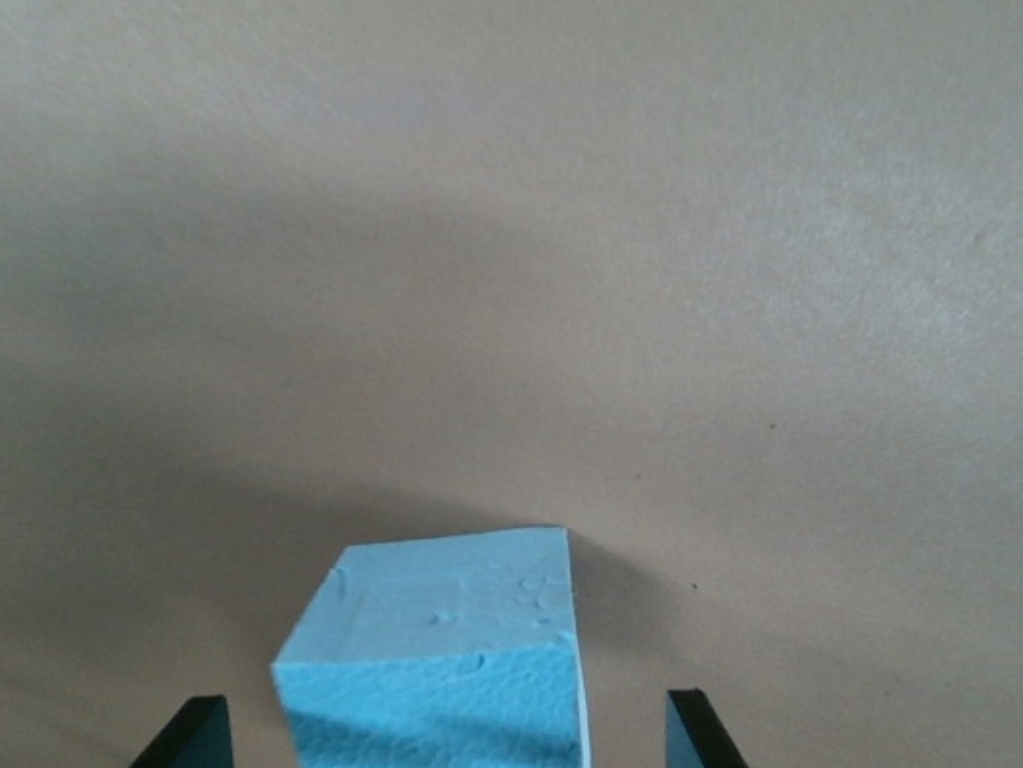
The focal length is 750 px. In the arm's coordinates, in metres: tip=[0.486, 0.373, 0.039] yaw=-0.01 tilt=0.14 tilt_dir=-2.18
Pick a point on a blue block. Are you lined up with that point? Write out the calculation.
Blue block: pixel (450, 742)
Going straight down, the gripper lands at: (451, 718)
Error right in the picture ~ 0.003 m
Error up in the picture ~ 0.008 m, after correcting for the viewing angle (in raw pixels, the point is below the landing spot)
Picture right, in the arm's axes = (cos(yaw), sin(yaw)) = (cos(-0.01), sin(-0.01)) = (1.000, -0.010)
Picture up, in the arm's axes = (-sin(yaw), cos(yaw)) = (0.010, 1.000)
Move = error right * picture right + error up * picture up = 0.003 * (1.000, -0.010) + 0.008 * (0.010, 1.000) = (0.003, 0.008) m
Goal = tip + move = (0.486, 0.373) + (0.003, 0.008) = (0.489, 0.381) m
Distance to move = sqrt(0.003**2 + 0.008**2) = 0.009 m
Lined up (within 0.02 m)? 0.009 < 0.02, so yes
